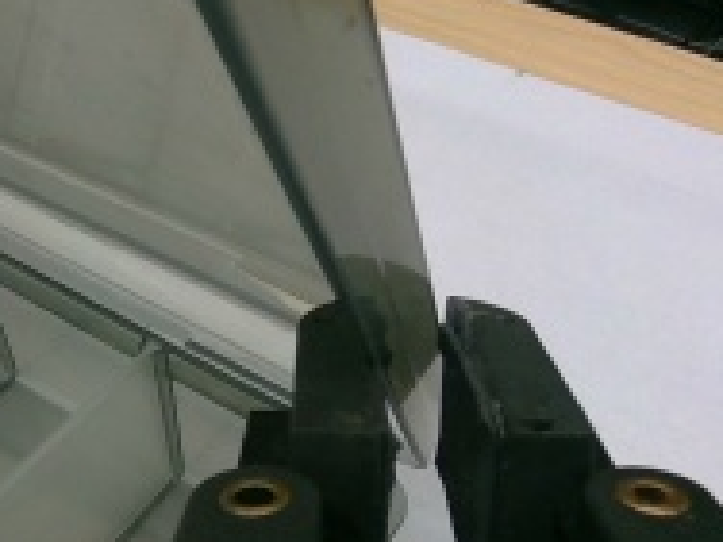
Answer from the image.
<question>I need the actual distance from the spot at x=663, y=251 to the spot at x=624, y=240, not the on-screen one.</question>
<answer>Looks like 1.1 cm.</answer>
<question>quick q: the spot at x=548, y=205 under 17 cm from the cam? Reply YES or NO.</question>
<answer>NO</answer>
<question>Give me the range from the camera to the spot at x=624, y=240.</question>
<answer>23.8 cm from the camera.</answer>
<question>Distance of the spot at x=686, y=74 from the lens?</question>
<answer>Close to 35.1 cm.</answer>
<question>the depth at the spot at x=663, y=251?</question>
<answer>Looks like 23.5 cm.</answer>
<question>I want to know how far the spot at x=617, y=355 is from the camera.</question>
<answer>20.5 cm or so.</answer>
